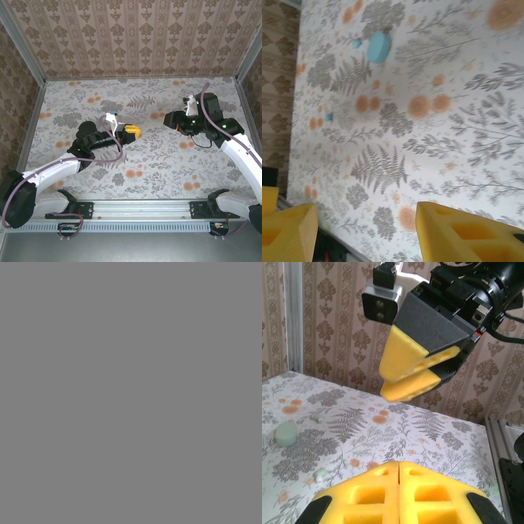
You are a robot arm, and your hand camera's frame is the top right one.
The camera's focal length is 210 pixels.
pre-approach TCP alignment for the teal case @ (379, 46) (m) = right by 0.031; up by 0.046
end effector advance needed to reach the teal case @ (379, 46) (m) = 0.372
